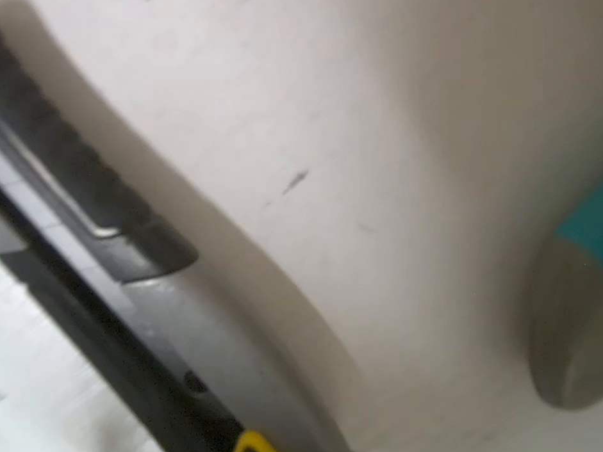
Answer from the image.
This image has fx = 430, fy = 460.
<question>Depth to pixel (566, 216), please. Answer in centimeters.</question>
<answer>about 10.3 cm</answer>
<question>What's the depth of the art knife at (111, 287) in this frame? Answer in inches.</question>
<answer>about 2.8 in</answer>
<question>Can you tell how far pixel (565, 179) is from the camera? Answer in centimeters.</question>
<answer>about 10.1 cm</answer>
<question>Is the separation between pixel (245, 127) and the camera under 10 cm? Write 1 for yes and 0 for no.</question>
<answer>1</answer>
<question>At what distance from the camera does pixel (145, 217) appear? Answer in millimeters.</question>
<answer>about 71 mm</answer>
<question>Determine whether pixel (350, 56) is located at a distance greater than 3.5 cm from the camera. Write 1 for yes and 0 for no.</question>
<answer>1</answer>
